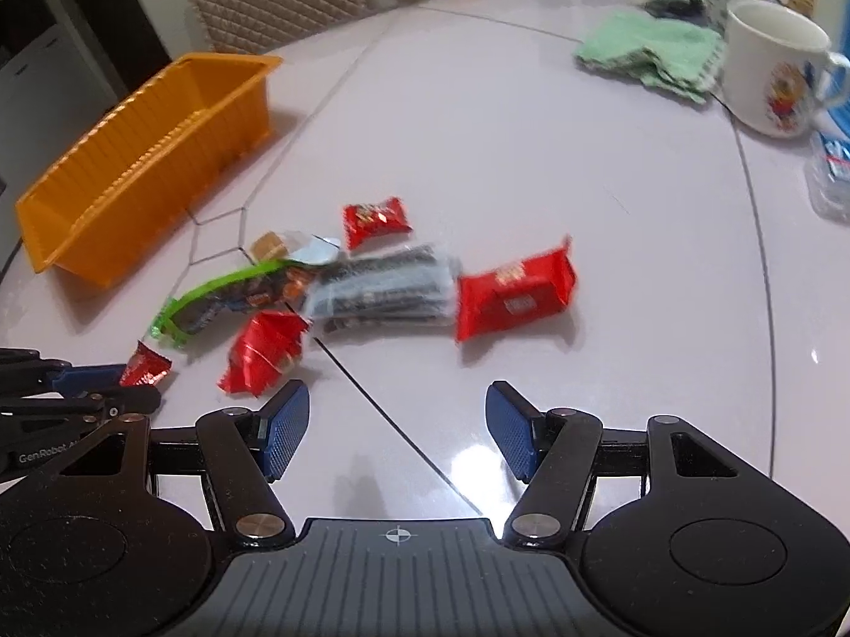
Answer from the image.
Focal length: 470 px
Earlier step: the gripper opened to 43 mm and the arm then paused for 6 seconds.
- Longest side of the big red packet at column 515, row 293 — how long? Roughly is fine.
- 60mm
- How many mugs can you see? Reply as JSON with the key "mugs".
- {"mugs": 1}
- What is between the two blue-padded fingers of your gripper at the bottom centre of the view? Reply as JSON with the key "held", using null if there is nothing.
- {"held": null}
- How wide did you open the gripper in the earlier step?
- I opened the gripper to 43 mm.
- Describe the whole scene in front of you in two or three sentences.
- Several small wrapped packets, including red ones, a green-edged one and a silvery clear one, lie on a shiny white table with dark lines. An empty-looking orange tray sits at the upper left, and a green cloth and a white mug with a cartoon picture are at the upper right. Part of another black gripper shows at the left edge, with a small red packet at its tip.
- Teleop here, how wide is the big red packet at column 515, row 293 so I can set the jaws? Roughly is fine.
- 30mm
